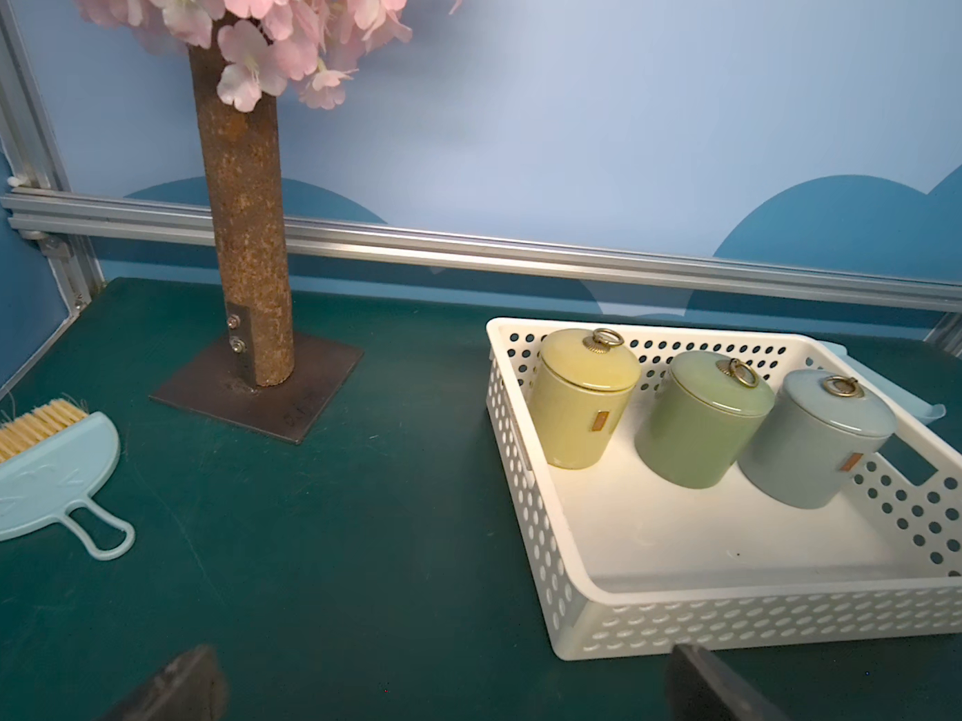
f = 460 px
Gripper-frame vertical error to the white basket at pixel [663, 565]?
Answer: 16.3 centimeters down
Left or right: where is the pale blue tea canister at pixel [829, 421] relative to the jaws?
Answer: right
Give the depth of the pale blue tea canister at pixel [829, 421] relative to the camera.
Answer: 34.1 centimeters
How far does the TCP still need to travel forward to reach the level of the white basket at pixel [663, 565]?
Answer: 17.8 centimeters
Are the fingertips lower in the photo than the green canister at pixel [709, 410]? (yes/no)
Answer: yes
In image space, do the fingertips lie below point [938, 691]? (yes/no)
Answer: no
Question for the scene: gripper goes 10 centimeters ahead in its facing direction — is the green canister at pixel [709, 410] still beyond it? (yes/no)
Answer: yes
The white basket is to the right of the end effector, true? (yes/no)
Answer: yes
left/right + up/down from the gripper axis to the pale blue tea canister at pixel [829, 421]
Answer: 28.3 centimeters to the right, then 8.4 centimeters down
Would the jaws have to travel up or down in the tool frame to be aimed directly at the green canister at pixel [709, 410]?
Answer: down
